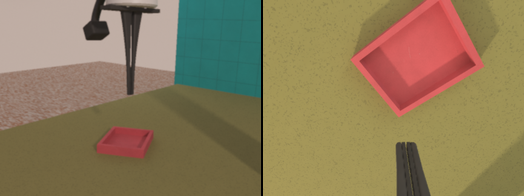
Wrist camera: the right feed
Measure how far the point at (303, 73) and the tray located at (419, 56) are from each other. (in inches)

4.5 inches

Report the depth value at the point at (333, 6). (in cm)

15.5 centimetres

